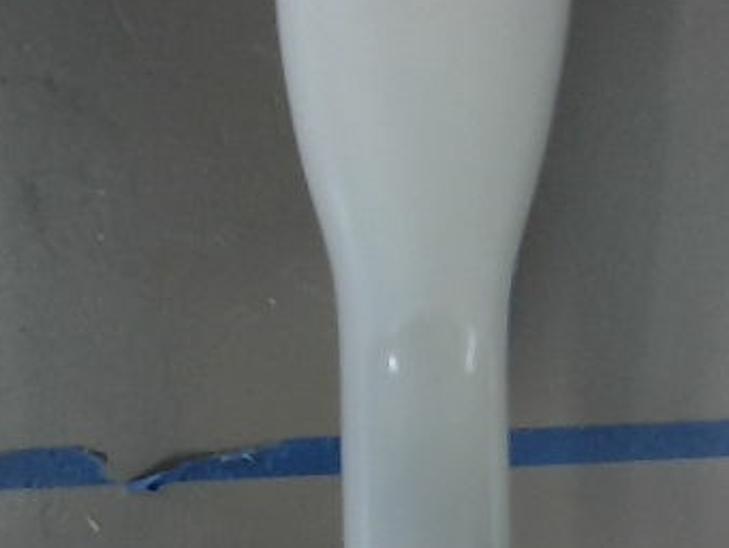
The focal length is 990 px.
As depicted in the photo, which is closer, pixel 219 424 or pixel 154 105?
pixel 154 105

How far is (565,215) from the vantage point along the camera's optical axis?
0.205m

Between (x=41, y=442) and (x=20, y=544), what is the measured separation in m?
0.027

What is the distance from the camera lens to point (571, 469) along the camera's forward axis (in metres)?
0.227

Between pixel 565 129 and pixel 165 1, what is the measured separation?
8.1cm

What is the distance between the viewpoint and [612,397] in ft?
0.727

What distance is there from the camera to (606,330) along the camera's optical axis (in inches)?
8.49

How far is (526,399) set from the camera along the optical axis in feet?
0.720

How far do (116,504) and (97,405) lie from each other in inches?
0.98

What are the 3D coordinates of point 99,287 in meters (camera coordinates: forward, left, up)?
(0.200, 0.054, -0.003)

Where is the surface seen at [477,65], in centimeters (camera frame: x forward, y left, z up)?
(11.7, -1.3, 2.4)

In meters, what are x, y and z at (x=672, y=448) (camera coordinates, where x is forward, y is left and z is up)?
(0.228, -0.071, -0.040)

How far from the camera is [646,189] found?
20.5 cm

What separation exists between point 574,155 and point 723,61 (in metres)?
0.034

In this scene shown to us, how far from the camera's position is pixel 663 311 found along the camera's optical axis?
8.48 inches

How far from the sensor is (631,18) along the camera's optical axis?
0.192 meters

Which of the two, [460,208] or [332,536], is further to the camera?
[332,536]

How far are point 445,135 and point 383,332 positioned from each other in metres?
0.025

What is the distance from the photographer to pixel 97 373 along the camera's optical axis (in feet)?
0.677

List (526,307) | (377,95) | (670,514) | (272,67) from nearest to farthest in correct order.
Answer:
(377,95), (272,67), (526,307), (670,514)

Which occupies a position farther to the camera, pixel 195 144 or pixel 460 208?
pixel 195 144

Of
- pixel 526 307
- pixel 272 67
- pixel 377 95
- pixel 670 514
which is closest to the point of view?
pixel 377 95
